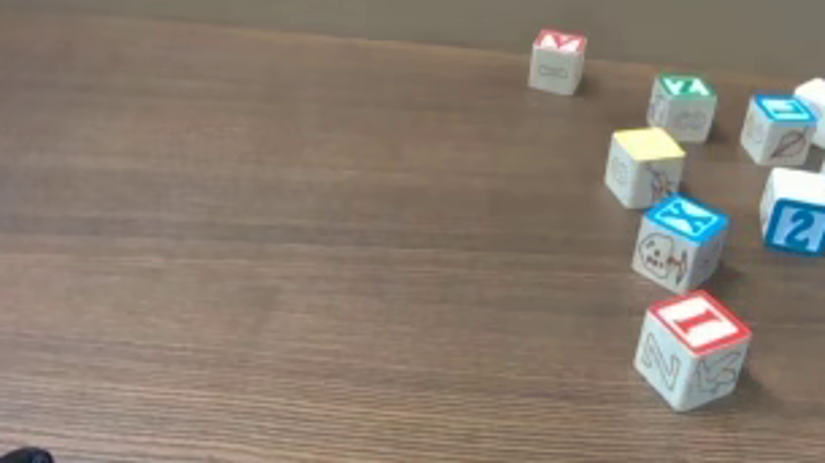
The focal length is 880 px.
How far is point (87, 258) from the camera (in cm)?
38.1
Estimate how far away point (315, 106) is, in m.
0.519
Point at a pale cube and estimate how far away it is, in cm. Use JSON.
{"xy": [693, 345], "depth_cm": 32.4}
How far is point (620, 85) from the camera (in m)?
0.586
